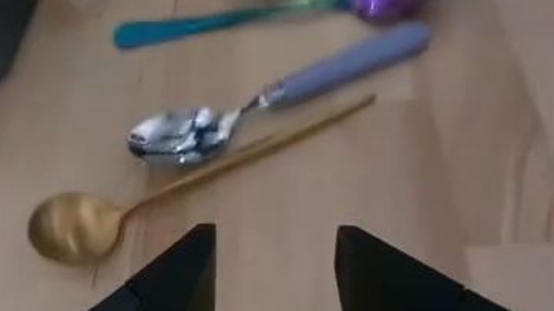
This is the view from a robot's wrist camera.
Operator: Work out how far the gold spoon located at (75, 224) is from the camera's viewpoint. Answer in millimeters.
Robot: About 212 millimeters from the camera.
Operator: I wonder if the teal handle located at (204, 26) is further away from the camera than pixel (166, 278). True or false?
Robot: true
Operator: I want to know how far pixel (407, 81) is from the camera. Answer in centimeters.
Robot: Maybe 25.3 centimeters.
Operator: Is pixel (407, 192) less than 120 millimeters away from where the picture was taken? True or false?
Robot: false
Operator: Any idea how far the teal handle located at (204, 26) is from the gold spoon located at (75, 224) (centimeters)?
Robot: That's roughly 13.9 centimeters.
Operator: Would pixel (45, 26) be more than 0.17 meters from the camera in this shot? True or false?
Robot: true
